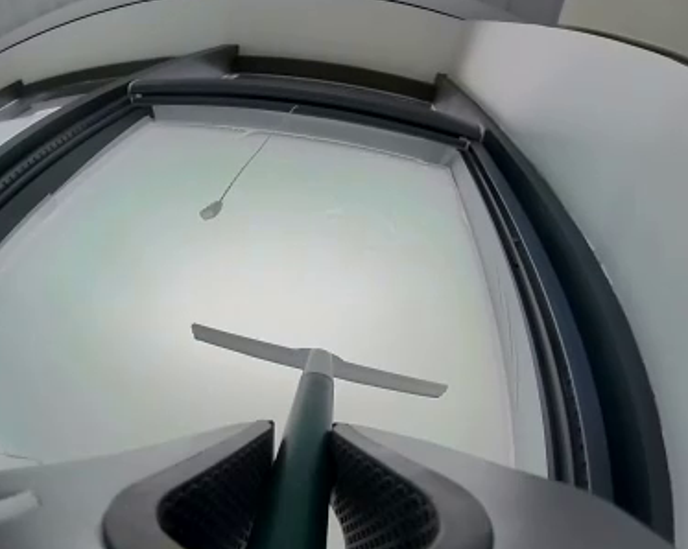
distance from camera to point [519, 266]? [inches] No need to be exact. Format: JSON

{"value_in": 13}

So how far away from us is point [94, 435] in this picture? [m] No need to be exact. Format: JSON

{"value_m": 0.16}

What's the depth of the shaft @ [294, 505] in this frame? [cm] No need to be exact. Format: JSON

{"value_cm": 7}

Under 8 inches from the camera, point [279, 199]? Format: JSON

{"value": false}

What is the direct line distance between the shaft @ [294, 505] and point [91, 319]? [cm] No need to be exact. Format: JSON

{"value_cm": 31}

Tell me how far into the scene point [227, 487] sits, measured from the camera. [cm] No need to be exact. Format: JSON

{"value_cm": 6}

